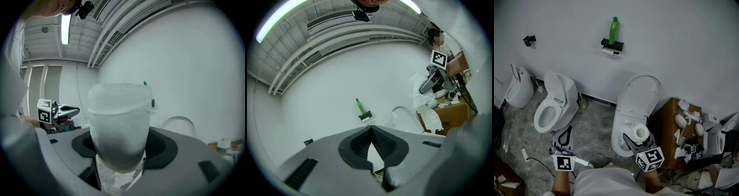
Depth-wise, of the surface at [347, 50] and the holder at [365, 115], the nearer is the holder at [365, 115].
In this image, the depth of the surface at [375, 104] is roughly thirty-three inches.
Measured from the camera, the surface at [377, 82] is thirty-seven inches away.
